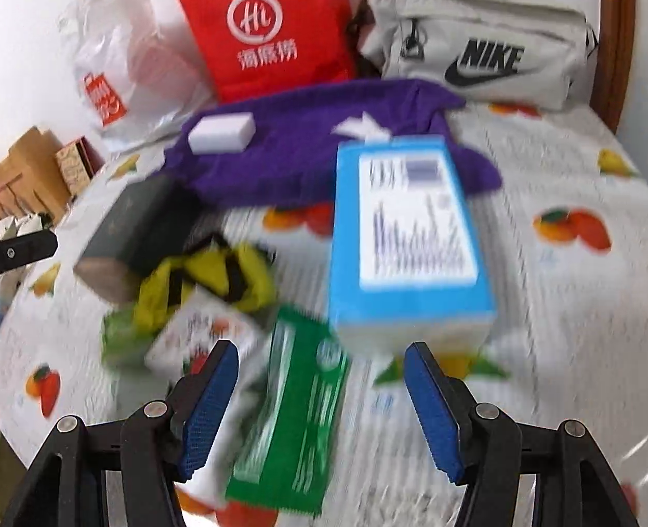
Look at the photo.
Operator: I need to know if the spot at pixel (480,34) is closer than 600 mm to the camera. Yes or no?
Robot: yes
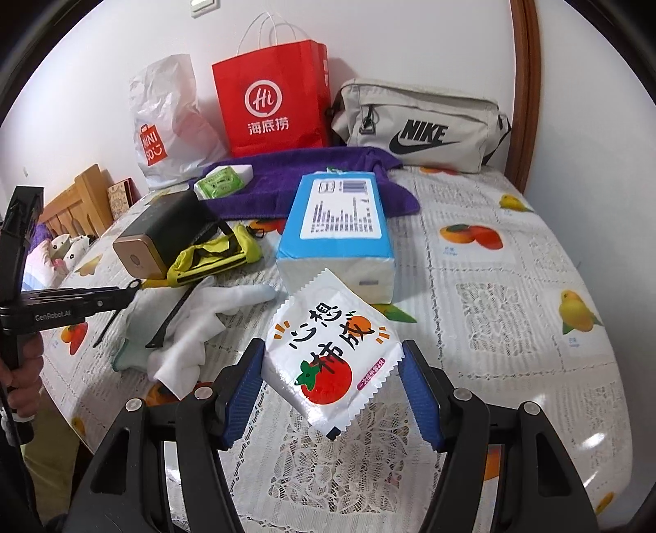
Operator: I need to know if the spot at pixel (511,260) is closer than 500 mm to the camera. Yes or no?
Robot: yes
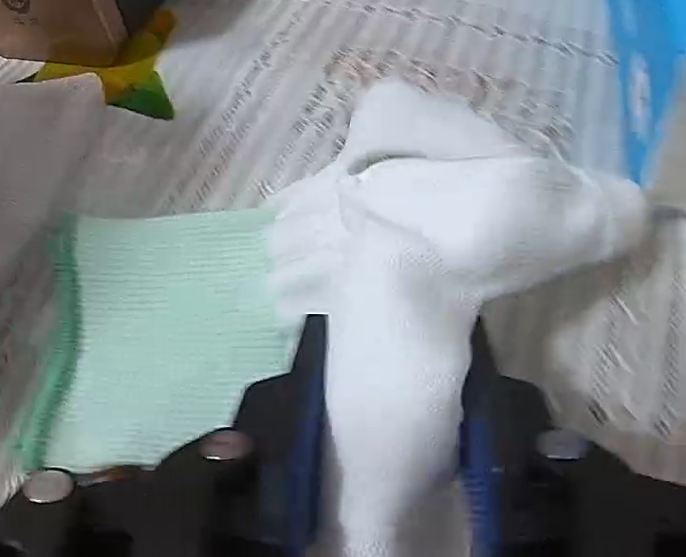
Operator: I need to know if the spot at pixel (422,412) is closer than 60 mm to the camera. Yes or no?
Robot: no
